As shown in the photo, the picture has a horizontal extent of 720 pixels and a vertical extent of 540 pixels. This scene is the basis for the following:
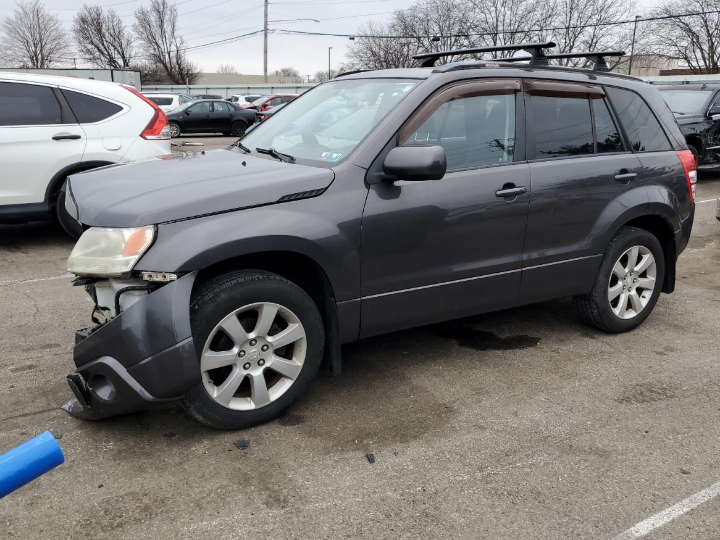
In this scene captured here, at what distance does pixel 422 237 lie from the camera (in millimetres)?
3608

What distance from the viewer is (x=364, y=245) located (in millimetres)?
3425

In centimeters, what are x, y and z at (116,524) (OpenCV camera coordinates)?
(-93, 97, 257)

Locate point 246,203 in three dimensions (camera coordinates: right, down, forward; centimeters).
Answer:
(-54, -31, 314)

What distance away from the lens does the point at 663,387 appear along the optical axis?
393cm

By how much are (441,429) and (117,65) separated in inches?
3053

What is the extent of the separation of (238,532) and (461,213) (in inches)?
80.4

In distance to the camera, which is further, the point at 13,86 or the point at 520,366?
the point at 13,86

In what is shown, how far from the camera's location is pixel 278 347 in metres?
3.26

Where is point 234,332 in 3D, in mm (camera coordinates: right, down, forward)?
(-578, 288, 3093)

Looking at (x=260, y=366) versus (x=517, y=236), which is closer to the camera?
(x=260, y=366)

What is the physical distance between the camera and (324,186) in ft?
11.0

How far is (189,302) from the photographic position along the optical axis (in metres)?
2.98

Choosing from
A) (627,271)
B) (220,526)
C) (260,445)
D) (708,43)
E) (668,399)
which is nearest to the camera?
(220,526)

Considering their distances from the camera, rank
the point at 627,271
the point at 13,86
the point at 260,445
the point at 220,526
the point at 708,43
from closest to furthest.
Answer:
the point at 220,526
the point at 260,445
the point at 627,271
the point at 13,86
the point at 708,43

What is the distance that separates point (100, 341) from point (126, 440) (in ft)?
1.76

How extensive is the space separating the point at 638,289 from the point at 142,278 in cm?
346

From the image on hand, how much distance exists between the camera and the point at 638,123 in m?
4.67

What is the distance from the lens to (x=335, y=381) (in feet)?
12.8

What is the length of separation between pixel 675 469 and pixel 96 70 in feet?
148

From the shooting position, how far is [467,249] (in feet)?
12.5

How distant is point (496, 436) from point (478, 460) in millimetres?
271

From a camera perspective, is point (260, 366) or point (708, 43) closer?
point (260, 366)
